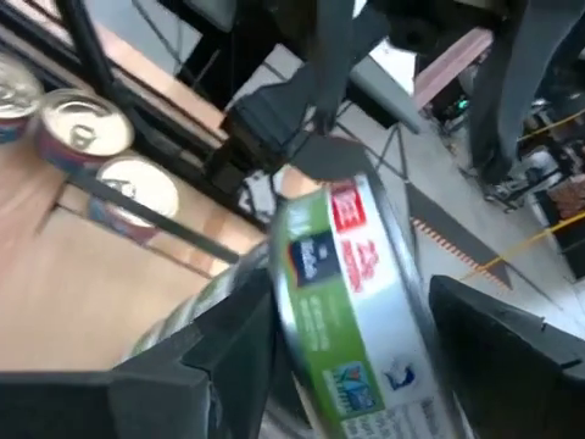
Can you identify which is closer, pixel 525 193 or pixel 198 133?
pixel 198 133

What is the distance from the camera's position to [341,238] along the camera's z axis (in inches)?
3.75

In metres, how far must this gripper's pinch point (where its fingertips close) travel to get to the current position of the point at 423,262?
2.813

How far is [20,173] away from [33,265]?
0.720 ft

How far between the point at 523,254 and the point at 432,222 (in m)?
1.945

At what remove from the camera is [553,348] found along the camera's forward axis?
6.2cm

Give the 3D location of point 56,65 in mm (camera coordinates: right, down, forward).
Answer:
(-262, -172, 461)

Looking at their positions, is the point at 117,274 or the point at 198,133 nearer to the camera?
the point at 117,274

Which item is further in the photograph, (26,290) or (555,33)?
(26,290)

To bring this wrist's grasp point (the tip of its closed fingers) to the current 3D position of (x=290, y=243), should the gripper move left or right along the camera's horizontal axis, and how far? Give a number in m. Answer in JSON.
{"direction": "left", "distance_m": 0.019}

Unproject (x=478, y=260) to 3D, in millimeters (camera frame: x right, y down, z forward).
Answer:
(1662, 365, 3407)

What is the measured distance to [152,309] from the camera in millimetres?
245

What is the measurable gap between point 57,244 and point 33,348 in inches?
2.33

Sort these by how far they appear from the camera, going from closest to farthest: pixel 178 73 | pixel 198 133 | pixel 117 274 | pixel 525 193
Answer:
pixel 117 274
pixel 198 133
pixel 178 73
pixel 525 193

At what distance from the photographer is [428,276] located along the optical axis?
2704 mm

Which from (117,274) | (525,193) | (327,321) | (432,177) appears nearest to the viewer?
(327,321)

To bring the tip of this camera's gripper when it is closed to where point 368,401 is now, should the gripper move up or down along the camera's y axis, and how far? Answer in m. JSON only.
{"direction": "down", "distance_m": 0.022}

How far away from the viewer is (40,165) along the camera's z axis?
40.7 centimetres

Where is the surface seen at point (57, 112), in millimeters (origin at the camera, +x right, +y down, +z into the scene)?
(-223, -102, 393)

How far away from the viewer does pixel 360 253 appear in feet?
0.300

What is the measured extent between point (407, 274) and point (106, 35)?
22.03 inches

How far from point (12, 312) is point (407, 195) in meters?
3.176

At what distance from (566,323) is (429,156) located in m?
2.338

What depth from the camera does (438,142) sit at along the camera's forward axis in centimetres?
455.8

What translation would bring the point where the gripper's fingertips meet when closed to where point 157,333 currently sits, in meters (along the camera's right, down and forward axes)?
(-0.085, 0.037, 0.091)

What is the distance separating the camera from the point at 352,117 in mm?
3289

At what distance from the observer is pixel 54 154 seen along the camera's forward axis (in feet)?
1.304
